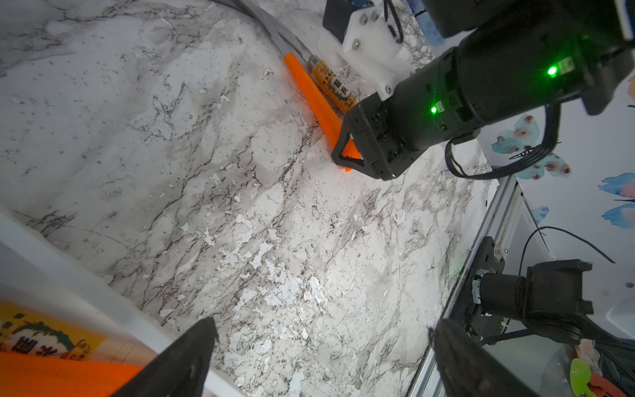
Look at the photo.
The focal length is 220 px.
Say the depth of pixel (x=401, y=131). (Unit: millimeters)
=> 171 mm
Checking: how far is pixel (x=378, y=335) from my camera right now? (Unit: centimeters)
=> 28.4 cm
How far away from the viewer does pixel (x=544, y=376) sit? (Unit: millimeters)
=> 472 mm
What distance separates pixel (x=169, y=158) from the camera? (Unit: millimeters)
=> 198 mm
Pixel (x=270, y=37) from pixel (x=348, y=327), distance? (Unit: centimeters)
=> 33.5 cm
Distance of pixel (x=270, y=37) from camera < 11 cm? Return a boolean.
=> false
